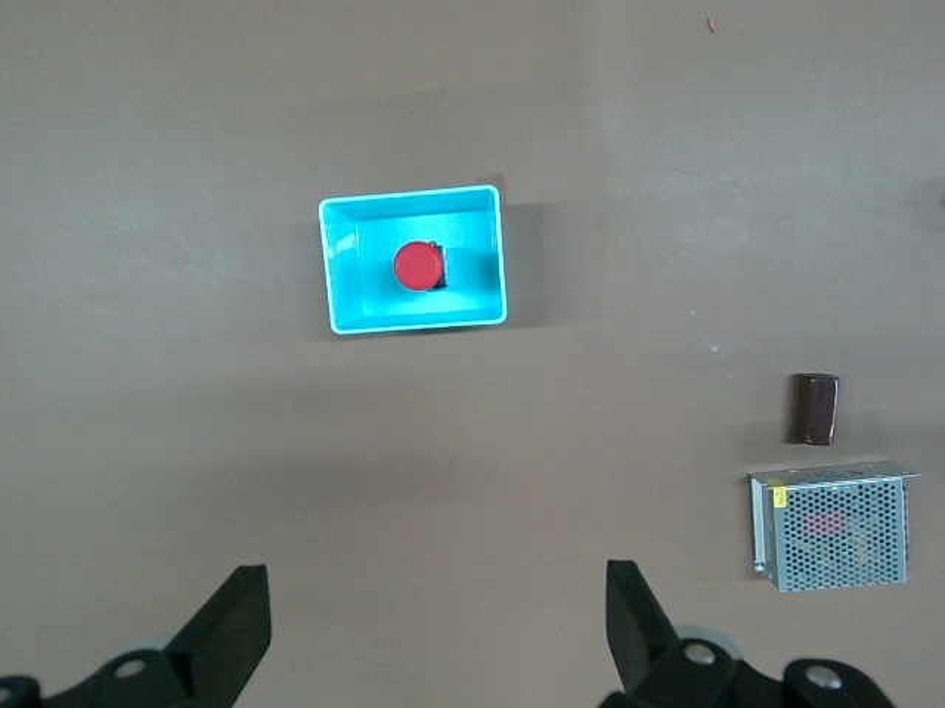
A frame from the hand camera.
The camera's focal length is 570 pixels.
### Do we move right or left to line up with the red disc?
left

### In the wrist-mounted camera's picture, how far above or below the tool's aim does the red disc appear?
up 114mm

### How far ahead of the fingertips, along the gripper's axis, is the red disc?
289mm

